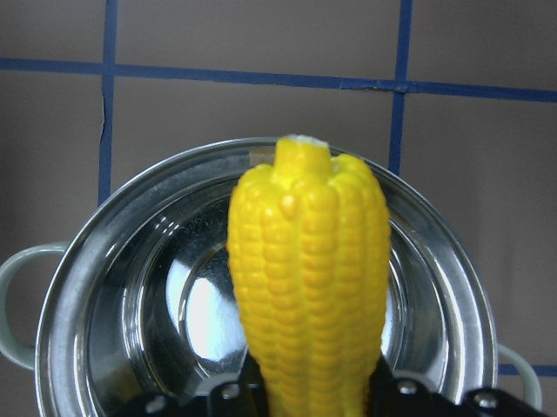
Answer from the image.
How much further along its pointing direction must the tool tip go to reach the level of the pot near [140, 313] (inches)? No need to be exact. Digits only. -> 5
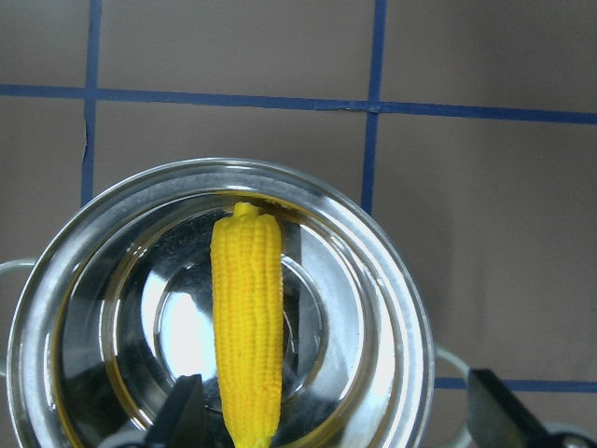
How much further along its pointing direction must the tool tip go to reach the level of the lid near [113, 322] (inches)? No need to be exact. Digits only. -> 6
